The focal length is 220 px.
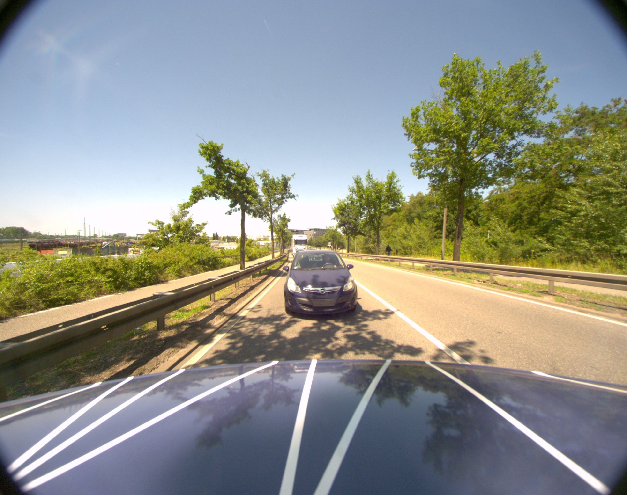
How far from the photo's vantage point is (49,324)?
4604 millimetres

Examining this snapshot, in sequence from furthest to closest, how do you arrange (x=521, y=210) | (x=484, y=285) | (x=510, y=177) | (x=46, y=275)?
1. (x=521, y=210)
2. (x=510, y=177)
3. (x=484, y=285)
4. (x=46, y=275)

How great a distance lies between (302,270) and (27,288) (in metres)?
6.42

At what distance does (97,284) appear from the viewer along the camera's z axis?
645cm

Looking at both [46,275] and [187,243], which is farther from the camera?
[187,243]

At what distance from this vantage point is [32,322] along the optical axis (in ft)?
15.5

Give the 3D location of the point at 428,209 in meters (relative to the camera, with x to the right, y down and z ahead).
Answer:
(18.85, -6.73, 36.41)

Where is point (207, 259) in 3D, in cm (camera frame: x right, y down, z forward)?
(-679, 63, 1400)

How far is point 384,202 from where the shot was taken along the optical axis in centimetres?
2177

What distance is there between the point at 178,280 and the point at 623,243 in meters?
21.1

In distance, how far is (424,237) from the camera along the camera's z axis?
27074 mm

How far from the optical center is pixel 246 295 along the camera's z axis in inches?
284

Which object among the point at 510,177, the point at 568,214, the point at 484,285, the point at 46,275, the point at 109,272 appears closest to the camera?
the point at 46,275

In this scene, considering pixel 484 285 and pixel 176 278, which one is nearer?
pixel 484 285

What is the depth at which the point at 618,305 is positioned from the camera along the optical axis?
5.48m

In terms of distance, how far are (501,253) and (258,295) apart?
17.6 metres

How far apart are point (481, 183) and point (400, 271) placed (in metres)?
6.27

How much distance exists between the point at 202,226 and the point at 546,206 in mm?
29600

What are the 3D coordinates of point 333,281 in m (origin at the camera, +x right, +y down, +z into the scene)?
(0.44, 0.72, 5.11)

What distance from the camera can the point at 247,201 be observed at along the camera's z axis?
32.9 feet

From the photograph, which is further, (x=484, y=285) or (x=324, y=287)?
(x=484, y=285)

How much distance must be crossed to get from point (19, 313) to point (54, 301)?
62 centimetres

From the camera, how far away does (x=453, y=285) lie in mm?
8763
